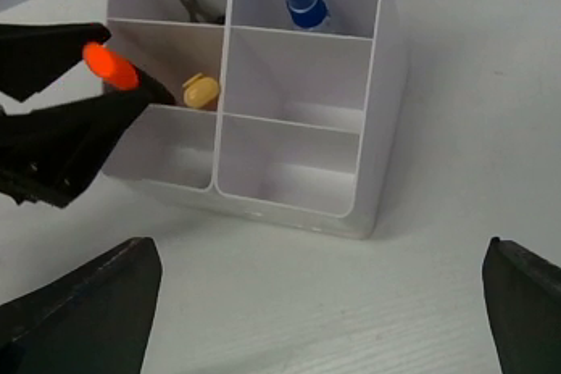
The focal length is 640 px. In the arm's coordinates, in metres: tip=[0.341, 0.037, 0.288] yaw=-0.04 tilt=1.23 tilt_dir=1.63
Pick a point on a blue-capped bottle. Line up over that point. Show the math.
Blue-capped bottle: at (310, 13)
Where the gripper would land: (447, 348)
Offset right in the picture ≈ -0.059 m
Offset up in the picture ≈ 0.193 m
Picture right, in the arm's axes = (cos(yaw), sin(yaw)) = (cos(-0.04), sin(-0.04)) = (0.999, -0.040)
Picture up, in the arm's axes = (-sin(yaw), cos(yaw)) = (0.040, 0.999)
Move = offset right · picture right + offset up · picture up = -0.059 · (0.999, -0.040) + 0.193 · (0.040, 0.999) = (-0.051, 0.195) m
New position = tip + move = (0.341, 0.037) + (-0.051, 0.195) = (0.290, 0.232) m
Distance to move = √((-0.051)² + 0.195²) = 0.202 m
Already lined up (within 0.02 m)? 0.202 ≥ 0.02, so no
